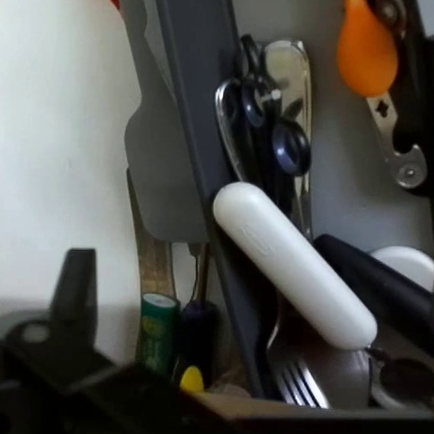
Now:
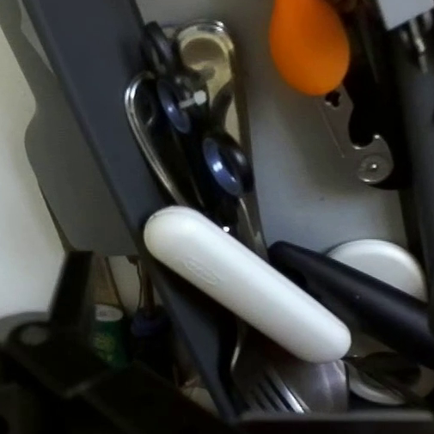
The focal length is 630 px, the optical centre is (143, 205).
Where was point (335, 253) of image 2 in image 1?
[372, 253]
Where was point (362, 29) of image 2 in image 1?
[409, 51]
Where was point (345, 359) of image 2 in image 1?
[370, 352]
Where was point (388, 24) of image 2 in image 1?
[427, 32]
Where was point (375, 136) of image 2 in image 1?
[413, 146]
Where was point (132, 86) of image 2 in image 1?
[223, 85]
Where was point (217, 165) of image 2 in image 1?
[281, 150]
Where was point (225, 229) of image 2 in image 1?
[281, 209]
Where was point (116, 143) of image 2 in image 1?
[203, 127]
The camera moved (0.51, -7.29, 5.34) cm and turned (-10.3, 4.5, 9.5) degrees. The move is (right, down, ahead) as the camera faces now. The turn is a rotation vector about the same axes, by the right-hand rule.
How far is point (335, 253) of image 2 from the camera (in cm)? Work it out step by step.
In image 1: (372, 253)
Lens distortion: small
Without the rotation = (372, 253) rotated by (10.3, -4.5, -9.5) degrees = (314, 106)
Parallax in y = 106 - 253 = -147 px
Pixels from centre = 106 - 205 = -99 px
Depth = (focal length * move down - pixels from centre * move ahead) / parallax = (630 * (-7.29) - (-99) * 5.34) / (-147) = (-4592.7 - (-528.66)) / (-147) = -4064.04 / (-147) = 27.6 cm
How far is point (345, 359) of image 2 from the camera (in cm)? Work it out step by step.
In image 1: (370, 352)
Lens distortion: small
Without the rotation = (370, 352) rotated by (10.3, -4.5, -9.5) degrees = (323, 201)
Parallax in y = 201 - 359 = -158 px
Pixels from centre = 201 - 205 = -4 px
Depth = (focal length * move down - pixels from centre * move ahead) / parallax = (630 * (-7.29) - (-4) * 5.34) / (-158) = (-4592.7 - (-21.36)) / (-158) = -4571.34 / (-158) = 28.9 cm
